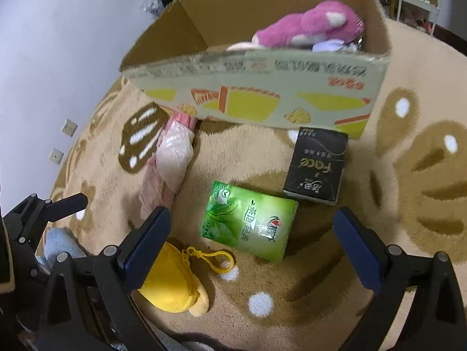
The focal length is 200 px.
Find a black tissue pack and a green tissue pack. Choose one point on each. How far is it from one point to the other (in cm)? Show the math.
Black tissue pack: pixel (318, 166), depth ~ 16.1 cm
Green tissue pack: pixel (250, 221), depth ~ 15.2 cm
Gap across the image ~ 7.2 cm
Depth gap = 16.1 - 15.2 = 0.9 cm
Distance = sqrt(gap across the image**2 + depth gap**2) = sqrt(7.2**2 + 0.9**2) = 7.3 cm
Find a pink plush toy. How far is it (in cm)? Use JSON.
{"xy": [311, 24], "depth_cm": 15.5}
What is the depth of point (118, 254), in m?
0.063
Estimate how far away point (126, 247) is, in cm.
6.8
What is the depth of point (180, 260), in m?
0.159
